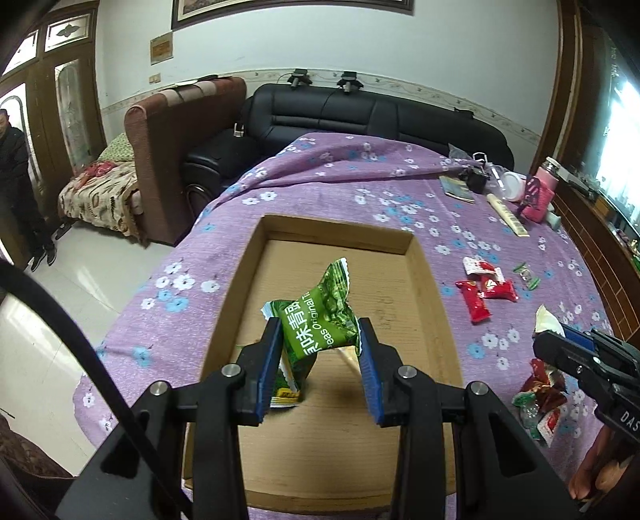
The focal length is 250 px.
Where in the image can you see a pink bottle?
[543,198]

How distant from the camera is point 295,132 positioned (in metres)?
1.370

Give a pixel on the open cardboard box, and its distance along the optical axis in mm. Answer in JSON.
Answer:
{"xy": [340, 232], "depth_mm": 315}

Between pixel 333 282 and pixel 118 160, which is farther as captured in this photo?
pixel 118 160

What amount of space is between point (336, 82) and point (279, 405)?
1805mm

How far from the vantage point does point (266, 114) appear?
4.474 feet

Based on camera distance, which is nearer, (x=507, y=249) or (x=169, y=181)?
(x=507, y=249)

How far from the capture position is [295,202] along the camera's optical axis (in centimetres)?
39.3

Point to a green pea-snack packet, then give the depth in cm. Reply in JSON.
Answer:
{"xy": [324, 315], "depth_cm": 11.1}

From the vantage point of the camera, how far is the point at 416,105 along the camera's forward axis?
1.234 meters

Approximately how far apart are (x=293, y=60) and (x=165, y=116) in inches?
39.36

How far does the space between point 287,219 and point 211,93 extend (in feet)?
4.577

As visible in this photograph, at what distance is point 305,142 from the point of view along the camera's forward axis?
1.960 feet

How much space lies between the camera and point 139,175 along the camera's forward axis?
1.007m

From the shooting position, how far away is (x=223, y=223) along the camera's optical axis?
33.7 centimetres

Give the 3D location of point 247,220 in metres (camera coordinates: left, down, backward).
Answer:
(0.103, -0.063, -0.346)

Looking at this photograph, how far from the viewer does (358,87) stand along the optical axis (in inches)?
51.03

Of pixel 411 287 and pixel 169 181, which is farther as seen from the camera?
pixel 169 181

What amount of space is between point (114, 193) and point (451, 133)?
2.170 metres

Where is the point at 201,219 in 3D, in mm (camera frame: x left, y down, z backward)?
(195, -75, -375)
